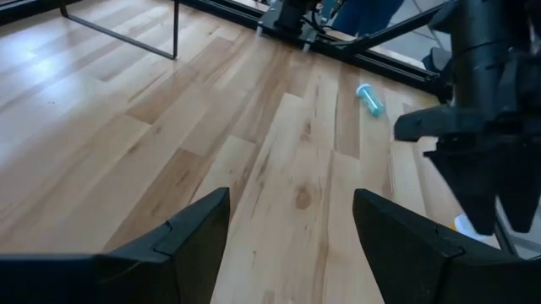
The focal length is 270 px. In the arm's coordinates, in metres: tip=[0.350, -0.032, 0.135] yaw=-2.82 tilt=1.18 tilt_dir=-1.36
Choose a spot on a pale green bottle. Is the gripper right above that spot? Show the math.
Pale green bottle: at (369, 98)
Where the gripper would land: below the picture
Gap right in the picture ≈ 0.200 m
Gap up in the picture ≈ 0.353 m
Picture right, in the arm's axes = (cos(yaw), sin(yaw)) = (cos(-2.82), sin(-2.82)) = (-0.949, -0.316)
Picture up, in the arm's axes = (-sin(yaw), cos(yaw)) = (0.316, -0.949)
Move = gap right × picture right + gap up × picture up = 0.200 × (-0.949, -0.316) + 0.353 × (0.316, -0.949) = (-0.078, -0.398) m
New position = tip + move = (0.350, -0.032) + (-0.078, -0.398) = (0.272, -0.430) m
Length of the move = √((-0.078)² + (-0.398)²) = 0.406 m
Lined up (within 0.02 m)? 0.406 ≥ 0.02, so no
